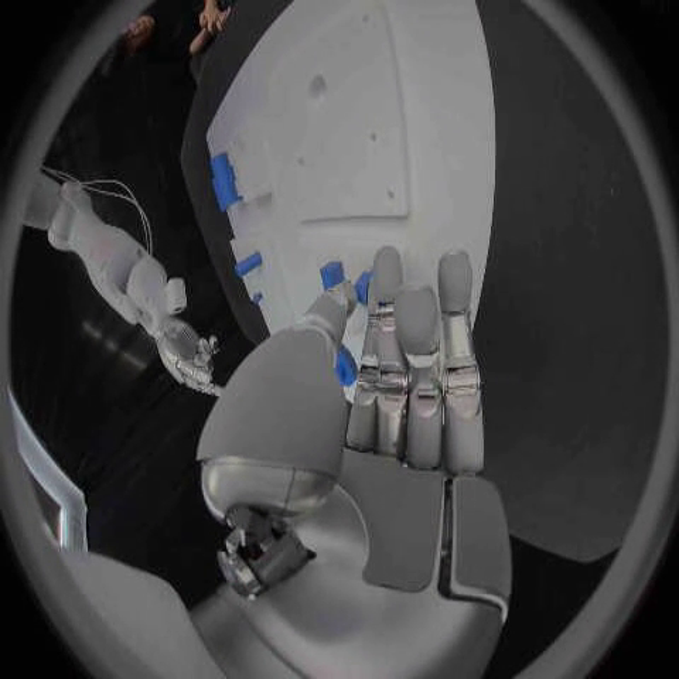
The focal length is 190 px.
how far the spot at pixel (481, 327) from the spot at pixel (280, 157)
A. 20 centimeters B. 11 centimeters
A.
The spot at pixel (497, 197) to the spot at pixel (480, 260), how far?
A. 3 centimeters B. 7 centimeters
A.
what depth is the spot at pixel (480, 260) at
A. 3 centimeters B. 5 centimeters C. 9 centimeters D. 17 centimeters
C.
Now determine: the spot at pixel (481, 327) or the spot at pixel (263, 147), which is farther from the camera?
A. the spot at pixel (263, 147) B. the spot at pixel (481, 327)
A.
Taking the spot at pixel (497, 197) as the reference, how far behind it is the spot at pixel (280, 157) in depth?
A. 7 centimeters B. 11 centimeters
A.
Find the distance between the spot at pixel (429, 242) and the spot at pixel (371, 244).
A. 4 centimeters B. 1 centimeter C. 2 centimeters
A.
What's the distance to the spot at pixel (371, 244) from the camera position?
A. 3 centimeters B. 6 centimeters C. 13 centimeters D. 1 centimeter
C.
Along the viewing direction, how far away is the spot at pixel (429, 242)?
A. 6 centimeters B. 11 centimeters
B.
